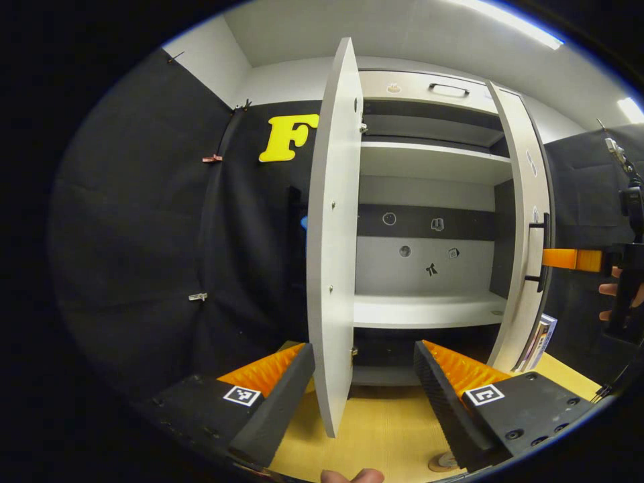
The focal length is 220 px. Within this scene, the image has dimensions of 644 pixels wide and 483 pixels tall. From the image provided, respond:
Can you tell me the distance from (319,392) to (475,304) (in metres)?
0.539

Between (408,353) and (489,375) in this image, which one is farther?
(408,353)

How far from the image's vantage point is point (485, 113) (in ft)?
1.128

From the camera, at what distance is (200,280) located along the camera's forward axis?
0.842m

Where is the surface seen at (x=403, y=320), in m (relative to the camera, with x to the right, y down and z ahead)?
(0.179, 0.208, 0.432)

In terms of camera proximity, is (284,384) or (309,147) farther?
(309,147)

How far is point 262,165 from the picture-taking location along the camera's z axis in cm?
92.8

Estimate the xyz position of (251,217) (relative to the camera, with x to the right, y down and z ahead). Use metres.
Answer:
(-0.319, -0.120, 0.927)

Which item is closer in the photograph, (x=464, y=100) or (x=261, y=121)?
(x=464, y=100)

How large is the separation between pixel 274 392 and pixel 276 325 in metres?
0.981

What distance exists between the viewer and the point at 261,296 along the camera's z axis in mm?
950

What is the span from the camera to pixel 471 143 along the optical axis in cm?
55.9

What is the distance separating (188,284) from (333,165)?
872 mm

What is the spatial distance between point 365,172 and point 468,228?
422mm

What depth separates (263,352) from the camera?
3.148 ft

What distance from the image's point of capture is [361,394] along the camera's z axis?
0.505m

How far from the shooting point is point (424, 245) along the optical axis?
25.86 inches

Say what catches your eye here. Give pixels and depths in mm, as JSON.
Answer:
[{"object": "cabinet", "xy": [428, 310], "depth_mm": 489}]
